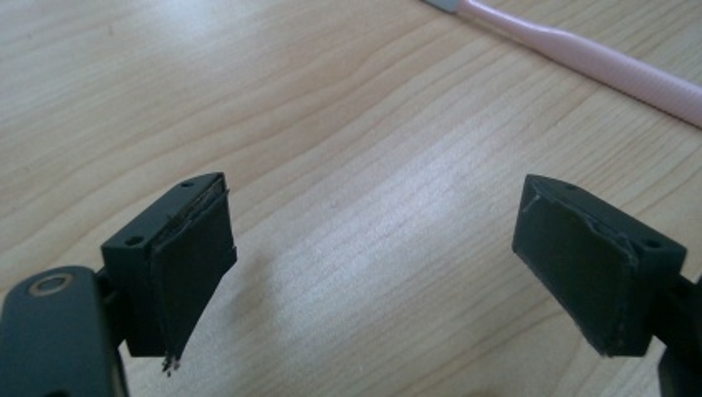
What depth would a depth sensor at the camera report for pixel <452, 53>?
approx. 16.3 centimetres
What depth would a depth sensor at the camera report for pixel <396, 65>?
approx. 15.9 centimetres
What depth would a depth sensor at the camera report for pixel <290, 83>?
approx. 15.3 centimetres
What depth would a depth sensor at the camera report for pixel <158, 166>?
approx. 13.4 centimetres
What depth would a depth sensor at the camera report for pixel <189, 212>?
approx. 7.9 centimetres
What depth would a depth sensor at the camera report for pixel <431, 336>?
approx. 10.9 centimetres
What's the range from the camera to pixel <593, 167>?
approx. 13.6 centimetres
